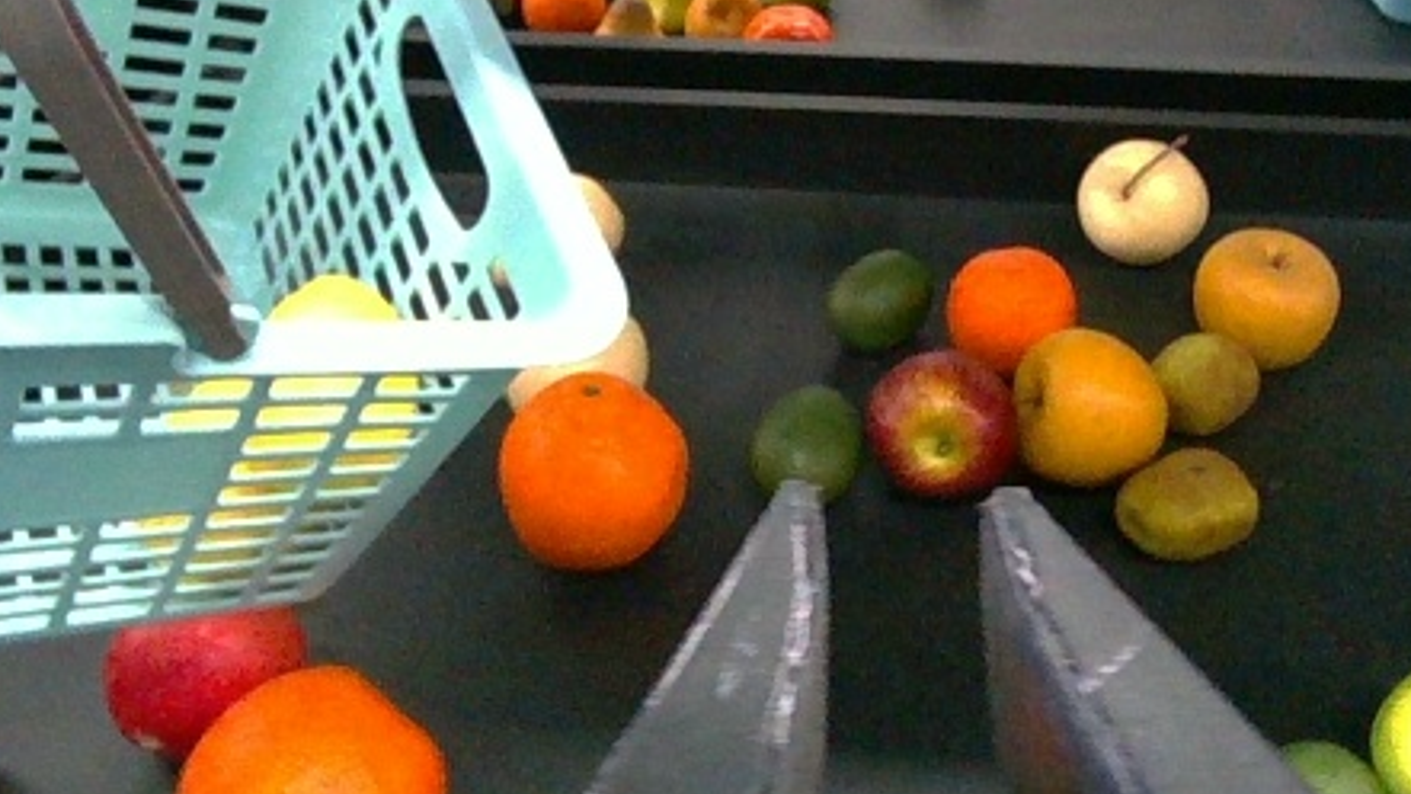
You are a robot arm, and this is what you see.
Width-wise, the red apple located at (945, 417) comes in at 3.1 inches.
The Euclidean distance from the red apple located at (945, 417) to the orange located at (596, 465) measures 7.1 inches.
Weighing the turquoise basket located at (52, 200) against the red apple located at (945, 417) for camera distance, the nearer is the turquoise basket.
